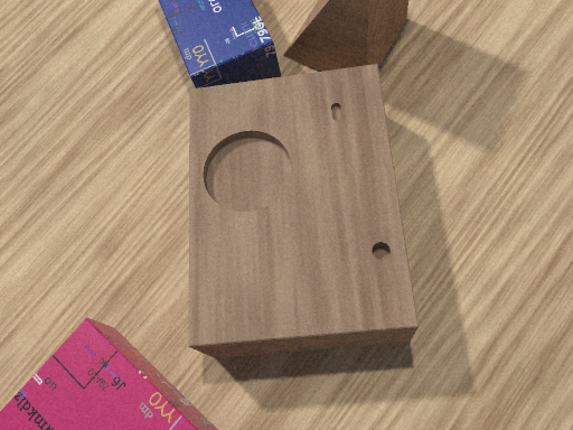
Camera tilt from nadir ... 23°
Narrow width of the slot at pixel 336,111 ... 0.5 centimeters
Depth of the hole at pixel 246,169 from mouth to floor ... 0.6 centimeters
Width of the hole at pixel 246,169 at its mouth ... 4.2 centimeters
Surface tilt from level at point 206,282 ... 0°
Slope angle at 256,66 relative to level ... 90°
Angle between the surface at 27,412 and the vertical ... 90°
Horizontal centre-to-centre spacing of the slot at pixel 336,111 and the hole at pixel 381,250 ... 7.2 centimeters
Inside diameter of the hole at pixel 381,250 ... 0.8 centimeters
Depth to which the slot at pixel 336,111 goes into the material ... 0.3 centimeters
